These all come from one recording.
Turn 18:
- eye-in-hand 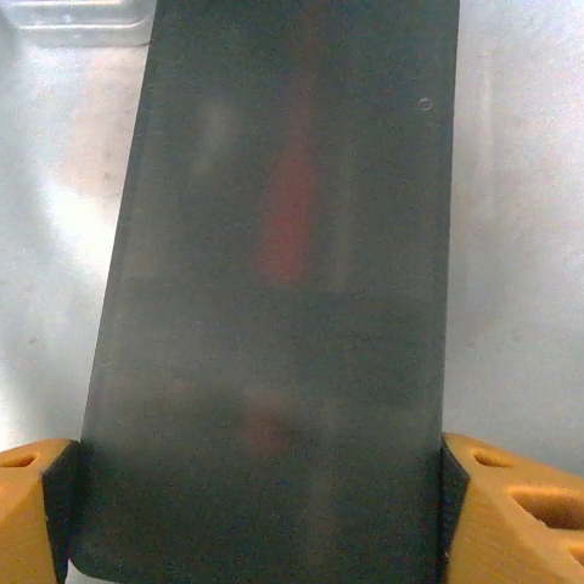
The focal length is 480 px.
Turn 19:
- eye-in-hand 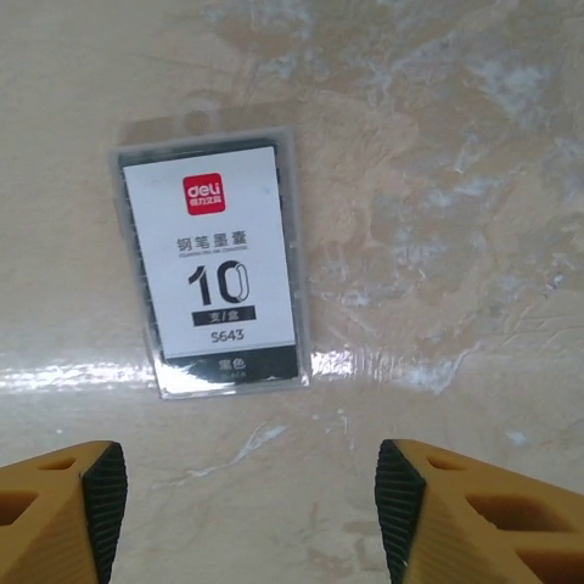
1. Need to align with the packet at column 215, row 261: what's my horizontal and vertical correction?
Left by 13 mm, up by 15 mm.
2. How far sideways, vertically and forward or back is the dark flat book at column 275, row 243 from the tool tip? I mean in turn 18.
Right by 3 mm, up by 40 mm, forward by 20 mm.
